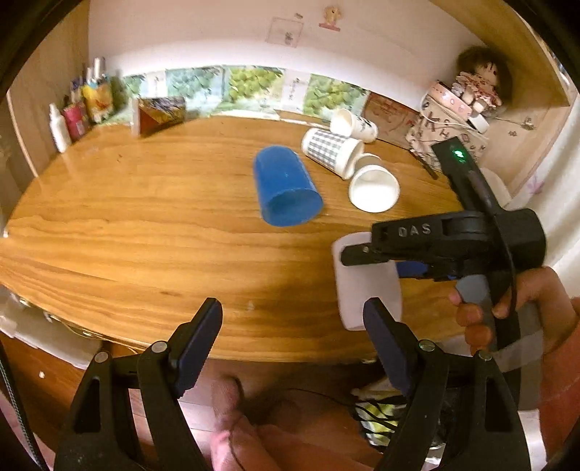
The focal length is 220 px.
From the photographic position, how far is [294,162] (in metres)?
0.26

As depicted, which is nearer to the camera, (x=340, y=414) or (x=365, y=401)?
(x=365, y=401)

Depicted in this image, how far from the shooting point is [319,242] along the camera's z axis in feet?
0.88

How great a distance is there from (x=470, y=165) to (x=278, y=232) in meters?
0.21

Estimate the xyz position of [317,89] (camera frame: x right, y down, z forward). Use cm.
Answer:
(6.4, -37.9, 45.3)

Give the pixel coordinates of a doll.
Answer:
(477, 86)

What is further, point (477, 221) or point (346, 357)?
point (346, 357)

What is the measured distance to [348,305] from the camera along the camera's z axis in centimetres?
19.3

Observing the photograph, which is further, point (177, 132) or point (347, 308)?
point (177, 132)

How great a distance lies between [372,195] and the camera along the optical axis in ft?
1.00

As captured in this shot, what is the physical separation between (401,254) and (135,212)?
301 mm

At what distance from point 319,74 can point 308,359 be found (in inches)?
22.19

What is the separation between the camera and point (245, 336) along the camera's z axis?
190mm

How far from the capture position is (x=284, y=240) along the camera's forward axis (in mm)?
260

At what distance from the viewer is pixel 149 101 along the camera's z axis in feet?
0.95

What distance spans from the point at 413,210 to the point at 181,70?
0.61m

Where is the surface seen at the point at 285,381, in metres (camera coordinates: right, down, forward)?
(-0.023, 0.563, 0.783)

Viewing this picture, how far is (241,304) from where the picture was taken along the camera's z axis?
0.21 m
